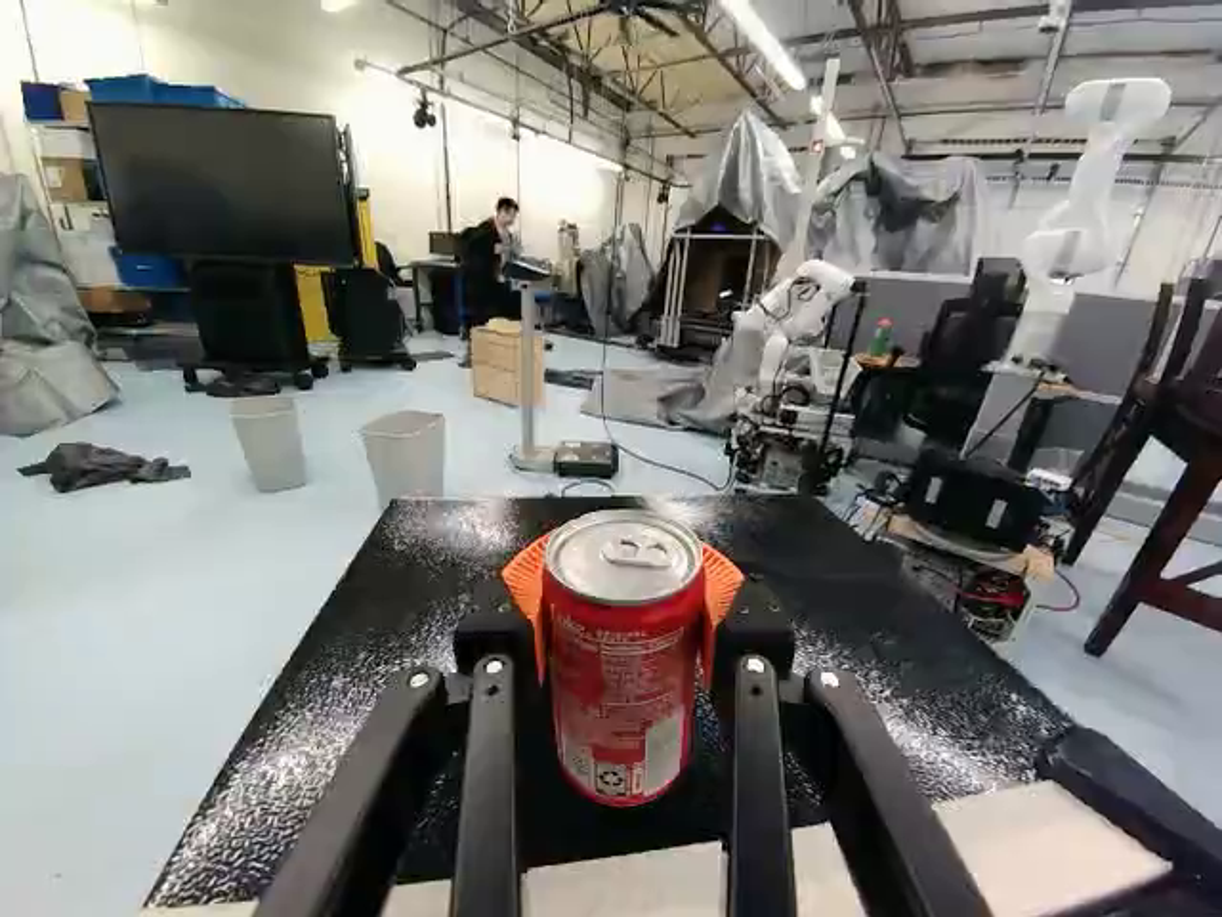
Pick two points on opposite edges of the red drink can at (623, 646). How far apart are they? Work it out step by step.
Real span ~ 11.2 cm
Edge pixels: (623, 511), (623, 805)
Apparent span = 805 - 511 = 294 px
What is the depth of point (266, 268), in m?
3.209
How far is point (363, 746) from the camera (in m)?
0.104
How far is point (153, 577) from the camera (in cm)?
148.6
